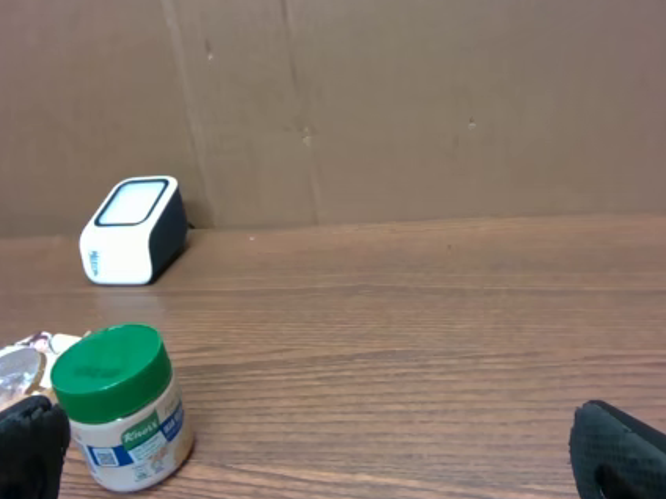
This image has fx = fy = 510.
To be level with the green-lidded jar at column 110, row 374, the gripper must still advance 15.9 cm.
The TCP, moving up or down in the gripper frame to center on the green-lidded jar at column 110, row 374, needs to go 12.0 cm down.
